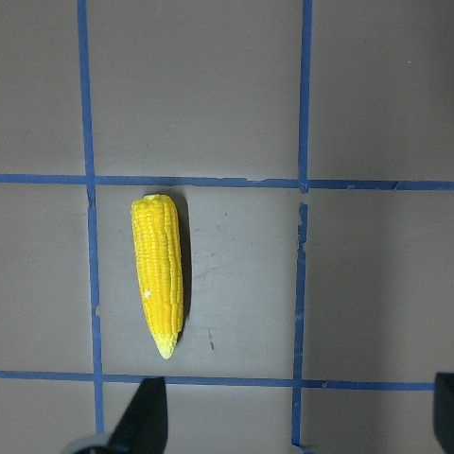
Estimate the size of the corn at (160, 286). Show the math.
Real size ≈ 18.5 cm
Endpoints: (152, 195), (167, 358)
Size in pixels = √((167 - 152)² + (358 - 195)²) = 164 px
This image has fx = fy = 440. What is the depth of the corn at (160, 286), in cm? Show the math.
Depth = focal length · real size / size in pixels = 440 · 18.5 / 164 = 49.6 cm
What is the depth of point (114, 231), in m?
0.505
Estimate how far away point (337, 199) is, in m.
0.491
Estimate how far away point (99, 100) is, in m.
0.480
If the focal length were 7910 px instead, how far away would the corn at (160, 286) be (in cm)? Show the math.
Depth = focal length · real size / size in pixels = 7910 · 18.5 / 164 = 892.3 cm
